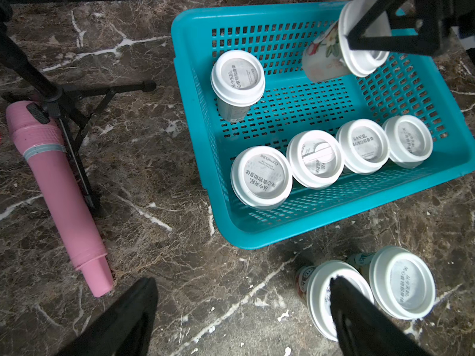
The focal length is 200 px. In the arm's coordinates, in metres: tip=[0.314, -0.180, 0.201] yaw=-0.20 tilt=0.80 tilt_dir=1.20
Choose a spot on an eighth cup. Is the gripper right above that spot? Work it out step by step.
Eighth cup: at (324, 64)
Where the gripper would land: (218, 258)
Offset right in the image ≈ 0.111 m
Offset up in the image ≈ 0.208 m
Image right, in the arm's axes = (cos(yaw), sin(yaw)) = (cos(-0.20), sin(-0.20)) = (0.980, -0.199)
Image up, in the arm's axes = (-sin(yaw), cos(yaw)) = (0.199, 0.980)
Move = offset right × image right + offset up × image up = 0.111 × (0.980, -0.199) + 0.208 × (0.199, 0.980) = (0.150, 0.182) m
New position = tip + move = (0.314, -0.180) + (0.150, 0.182) = (0.464, 0.002) m
Distance to move = √(0.150² + 0.182²) = 0.236 m
Lined up (within 0.02 m)? 0.236 ≥ 0.02, so no
